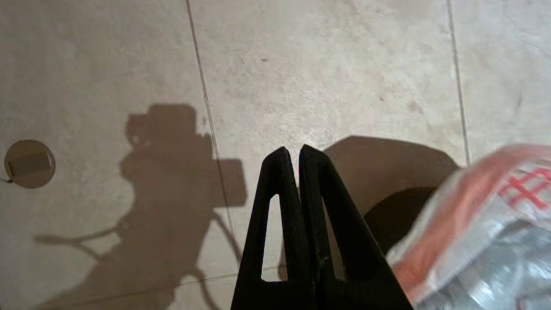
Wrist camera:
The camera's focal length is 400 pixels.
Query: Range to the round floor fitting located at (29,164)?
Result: 47.1cm.
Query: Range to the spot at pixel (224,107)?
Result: 49.0cm.
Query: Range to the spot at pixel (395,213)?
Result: 50.5cm.
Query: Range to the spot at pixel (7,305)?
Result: 47.6cm.
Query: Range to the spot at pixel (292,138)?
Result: 49.8cm.
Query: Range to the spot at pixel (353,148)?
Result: 50.3cm.
